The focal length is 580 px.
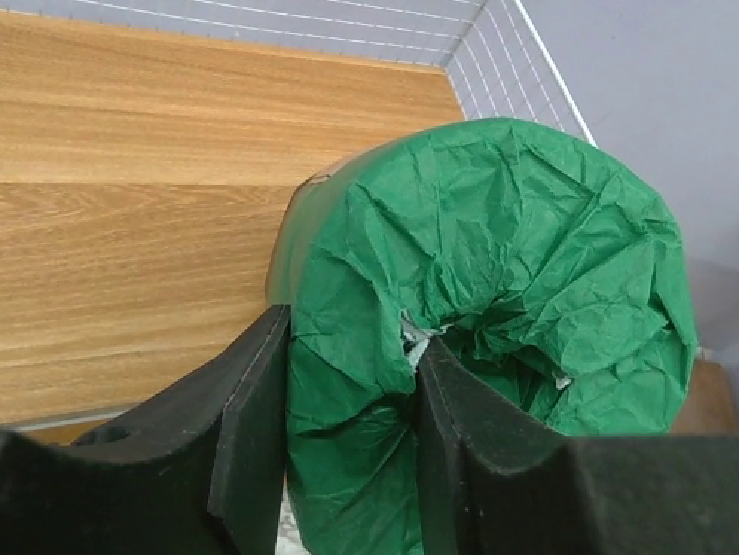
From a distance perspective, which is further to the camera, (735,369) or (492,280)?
(735,369)

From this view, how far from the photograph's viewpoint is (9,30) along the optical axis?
261 millimetres

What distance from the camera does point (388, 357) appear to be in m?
0.115

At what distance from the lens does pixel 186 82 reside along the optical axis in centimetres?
28.7

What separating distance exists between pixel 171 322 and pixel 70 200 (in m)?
0.066

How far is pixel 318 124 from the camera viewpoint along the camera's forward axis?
310 millimetres

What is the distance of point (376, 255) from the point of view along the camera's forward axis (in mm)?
116

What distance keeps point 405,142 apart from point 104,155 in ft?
0.584

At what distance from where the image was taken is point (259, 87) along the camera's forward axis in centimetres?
30.5

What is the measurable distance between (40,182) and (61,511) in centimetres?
23.1

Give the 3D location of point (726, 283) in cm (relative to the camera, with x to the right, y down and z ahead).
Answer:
(52.1, 0.9, 83.3)

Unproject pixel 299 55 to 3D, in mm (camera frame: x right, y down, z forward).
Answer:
(-40, -126, 329)

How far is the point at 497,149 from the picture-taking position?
124 mm

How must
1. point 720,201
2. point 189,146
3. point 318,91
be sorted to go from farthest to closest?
point 720,201 → point 318,91 → point 189,146

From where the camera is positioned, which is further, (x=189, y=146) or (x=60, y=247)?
(x=189, y=146)

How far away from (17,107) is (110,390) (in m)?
0.131

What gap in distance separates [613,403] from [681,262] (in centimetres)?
3.7

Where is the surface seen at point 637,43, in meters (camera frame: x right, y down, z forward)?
(0.239, -0.208, 0.506)

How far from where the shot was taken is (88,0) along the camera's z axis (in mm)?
273

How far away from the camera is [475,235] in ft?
0.407

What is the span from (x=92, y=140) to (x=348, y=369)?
7.62 inches

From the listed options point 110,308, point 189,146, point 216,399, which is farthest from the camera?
point 189,146

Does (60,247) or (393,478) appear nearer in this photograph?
(393,478)
